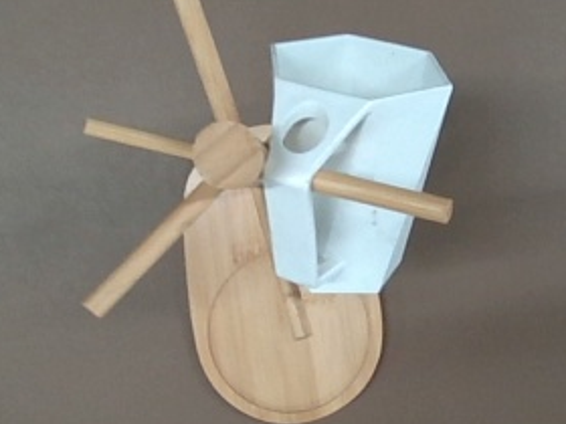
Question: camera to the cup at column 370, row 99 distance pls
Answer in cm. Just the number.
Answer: 32.5

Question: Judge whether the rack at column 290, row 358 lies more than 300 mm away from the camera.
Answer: yes

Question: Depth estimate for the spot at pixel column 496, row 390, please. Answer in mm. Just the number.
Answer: 577

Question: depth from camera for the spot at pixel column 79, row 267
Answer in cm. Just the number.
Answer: 58.4

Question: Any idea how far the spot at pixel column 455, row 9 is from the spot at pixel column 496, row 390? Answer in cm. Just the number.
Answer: 28.5

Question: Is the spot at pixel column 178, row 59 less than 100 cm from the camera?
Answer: yes

